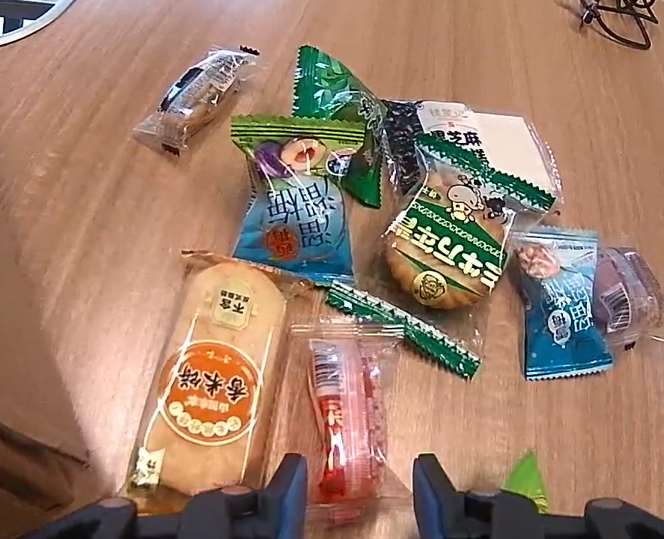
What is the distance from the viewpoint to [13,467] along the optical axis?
0.091 m

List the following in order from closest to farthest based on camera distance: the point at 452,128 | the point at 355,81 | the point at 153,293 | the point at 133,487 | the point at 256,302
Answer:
1. the point at 133,487
2. the point at 256,302
3. the point at 153,293
4. the point at 355,81
5. the point at 452,128

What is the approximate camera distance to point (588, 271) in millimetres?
228

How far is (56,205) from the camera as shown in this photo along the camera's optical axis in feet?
0.680

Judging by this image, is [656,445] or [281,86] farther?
[281,86]

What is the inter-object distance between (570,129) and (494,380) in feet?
0.612

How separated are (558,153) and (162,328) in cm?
23.5

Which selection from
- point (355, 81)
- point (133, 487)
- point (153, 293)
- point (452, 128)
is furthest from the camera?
point (452, 128)

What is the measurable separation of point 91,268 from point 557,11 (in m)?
0.402

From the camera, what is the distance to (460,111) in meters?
0.259

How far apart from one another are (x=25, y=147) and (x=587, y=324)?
0.254m

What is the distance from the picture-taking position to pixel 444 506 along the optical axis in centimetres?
10.6

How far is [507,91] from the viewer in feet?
1.038

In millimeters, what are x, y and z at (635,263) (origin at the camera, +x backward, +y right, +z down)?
(-236, 142, -6)

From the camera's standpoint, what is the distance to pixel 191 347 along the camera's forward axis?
0.165 metres

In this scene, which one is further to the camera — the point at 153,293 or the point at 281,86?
the point at 281,86

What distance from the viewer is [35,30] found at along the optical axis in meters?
0.255

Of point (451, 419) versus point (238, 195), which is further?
point (238, 195)

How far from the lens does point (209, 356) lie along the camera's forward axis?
6.51 inches

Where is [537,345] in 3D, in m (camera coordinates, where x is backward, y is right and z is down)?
(-0.219, 0.085, 0.030)

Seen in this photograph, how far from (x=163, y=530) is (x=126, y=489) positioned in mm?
65

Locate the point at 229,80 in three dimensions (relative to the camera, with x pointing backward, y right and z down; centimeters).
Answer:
(-24.1, -4.7, -8.6)

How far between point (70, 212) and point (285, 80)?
4.93 inches
